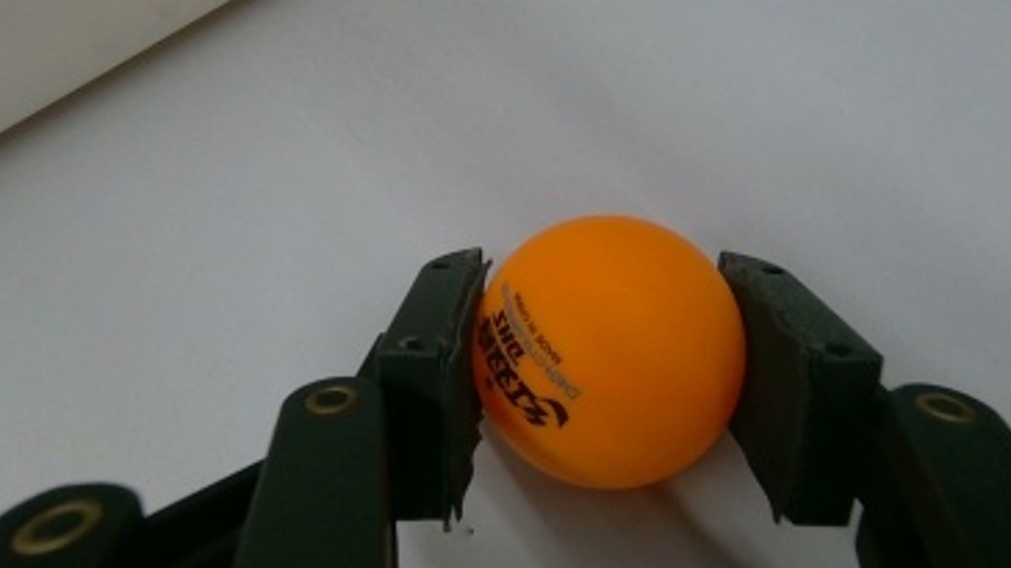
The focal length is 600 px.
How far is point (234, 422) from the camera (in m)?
0.109
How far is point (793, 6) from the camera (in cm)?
15.0
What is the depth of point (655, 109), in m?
0.137
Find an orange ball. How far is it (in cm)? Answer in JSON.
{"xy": [607, 350], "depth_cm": 6.3}
